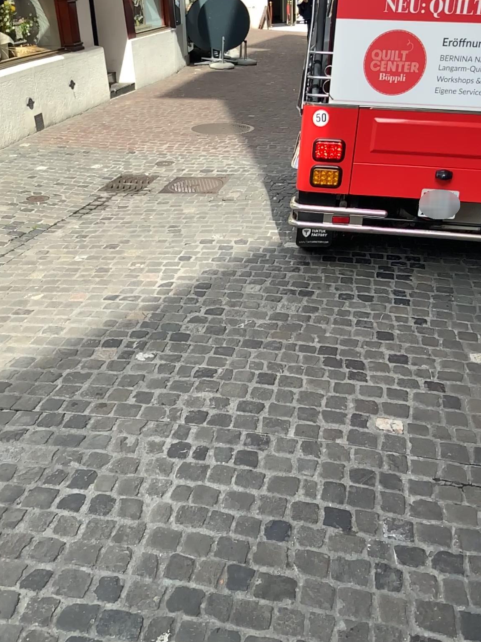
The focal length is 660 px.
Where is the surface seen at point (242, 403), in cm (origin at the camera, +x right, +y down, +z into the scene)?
(1, 32, 258)

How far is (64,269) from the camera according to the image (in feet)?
13.0

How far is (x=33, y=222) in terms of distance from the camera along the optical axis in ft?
16.1

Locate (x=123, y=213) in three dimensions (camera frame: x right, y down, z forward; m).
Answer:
(-0.85, -0.79, 4.87)

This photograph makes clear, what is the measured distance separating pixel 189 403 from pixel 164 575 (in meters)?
0.85

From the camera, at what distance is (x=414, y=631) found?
1.67 m

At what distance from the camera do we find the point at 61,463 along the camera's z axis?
2265mm

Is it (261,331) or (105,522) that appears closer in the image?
(105,522)

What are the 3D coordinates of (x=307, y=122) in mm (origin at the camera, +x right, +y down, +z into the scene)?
(345, -1014, 3439)

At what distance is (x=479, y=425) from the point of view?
247cm

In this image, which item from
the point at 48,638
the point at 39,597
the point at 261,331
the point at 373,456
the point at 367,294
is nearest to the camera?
the point at 48,638

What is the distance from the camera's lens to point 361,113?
332 cm

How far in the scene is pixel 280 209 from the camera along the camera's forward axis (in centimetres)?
457

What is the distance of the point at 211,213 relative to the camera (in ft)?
15.3

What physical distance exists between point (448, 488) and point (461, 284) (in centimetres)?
174

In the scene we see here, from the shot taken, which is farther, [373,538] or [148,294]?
[148,294]

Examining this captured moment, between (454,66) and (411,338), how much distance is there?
1.29 metres

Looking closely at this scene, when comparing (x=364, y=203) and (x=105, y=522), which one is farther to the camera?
(x=364, y=203)

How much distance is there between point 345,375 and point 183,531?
1.09 meters

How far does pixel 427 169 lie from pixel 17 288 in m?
2.30

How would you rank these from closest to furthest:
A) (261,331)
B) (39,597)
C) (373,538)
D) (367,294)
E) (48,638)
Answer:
(48,638) → (39,597) → (373,538) → (261,331) → (367,294)

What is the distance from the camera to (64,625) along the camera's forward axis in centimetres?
166

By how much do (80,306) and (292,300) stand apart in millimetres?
1100
